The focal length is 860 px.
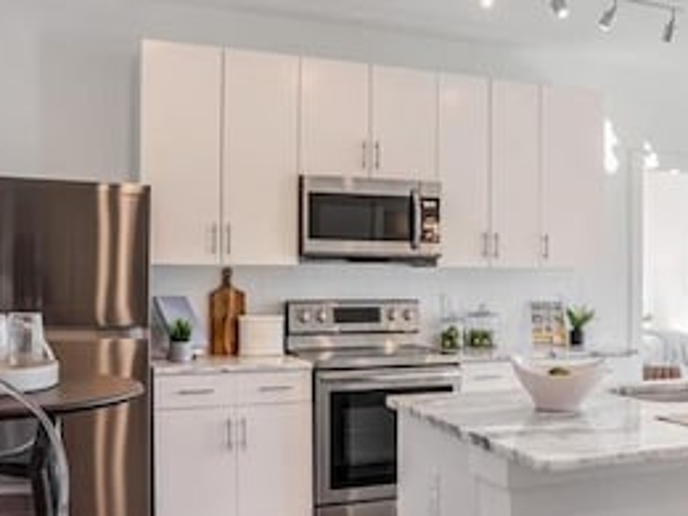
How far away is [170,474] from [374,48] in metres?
2.53

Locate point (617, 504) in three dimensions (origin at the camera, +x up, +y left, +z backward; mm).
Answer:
(-663, -741, -2216)

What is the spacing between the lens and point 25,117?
442 cm

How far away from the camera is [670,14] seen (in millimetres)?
4310

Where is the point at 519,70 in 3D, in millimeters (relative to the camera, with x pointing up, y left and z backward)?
(1162, -1103, -5208)

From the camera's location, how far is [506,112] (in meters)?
4.77

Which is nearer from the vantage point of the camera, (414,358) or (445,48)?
(414,358)

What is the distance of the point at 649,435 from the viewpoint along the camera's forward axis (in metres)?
2.19

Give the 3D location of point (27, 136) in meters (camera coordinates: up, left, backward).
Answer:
(0.59, 1.50, -4.43)

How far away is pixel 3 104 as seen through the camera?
4.40m

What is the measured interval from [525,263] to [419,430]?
235 centimetres

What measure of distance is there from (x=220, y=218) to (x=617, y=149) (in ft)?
8.89

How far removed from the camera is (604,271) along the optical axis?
5373 millimetres

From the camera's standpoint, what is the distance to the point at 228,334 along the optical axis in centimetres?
450

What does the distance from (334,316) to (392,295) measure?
386 mm

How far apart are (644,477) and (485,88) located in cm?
292

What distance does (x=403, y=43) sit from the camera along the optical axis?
16.2 ft

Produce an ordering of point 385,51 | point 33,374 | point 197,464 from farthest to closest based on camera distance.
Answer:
point 385,51
point 197,464
point 33,374

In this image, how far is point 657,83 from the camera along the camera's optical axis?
5586 mm

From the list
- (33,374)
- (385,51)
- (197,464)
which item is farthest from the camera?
(385,51)

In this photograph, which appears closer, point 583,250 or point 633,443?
point 633,443

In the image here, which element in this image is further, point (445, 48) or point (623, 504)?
point (445, 48)

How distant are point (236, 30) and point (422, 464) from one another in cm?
286
